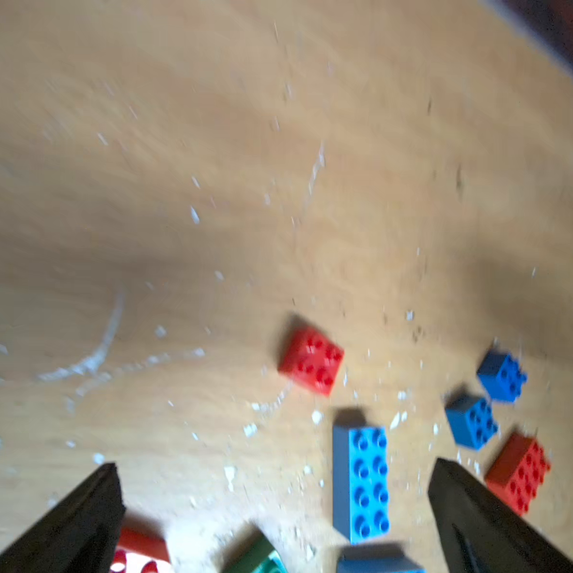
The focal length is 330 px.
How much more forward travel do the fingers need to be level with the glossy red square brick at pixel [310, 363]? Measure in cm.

10.5 cm ahead.

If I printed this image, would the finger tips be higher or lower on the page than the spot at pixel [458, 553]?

The finger tips are higher in the image.

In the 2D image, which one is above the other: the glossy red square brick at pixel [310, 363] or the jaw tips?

In the 2D image, the glossy red square brick at pixel [310, 363] is above the jaw tips.

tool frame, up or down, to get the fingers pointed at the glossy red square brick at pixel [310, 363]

Move down.

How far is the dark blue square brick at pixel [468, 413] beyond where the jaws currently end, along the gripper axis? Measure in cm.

13.8 cm from the fingertips.

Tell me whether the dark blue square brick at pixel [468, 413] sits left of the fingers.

No.

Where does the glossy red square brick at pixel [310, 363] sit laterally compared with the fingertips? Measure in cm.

2.6 cm right or so.

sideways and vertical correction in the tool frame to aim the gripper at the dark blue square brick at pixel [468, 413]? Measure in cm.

It's 16.6 cm right and 11.9 cm down in the gripper's frame.

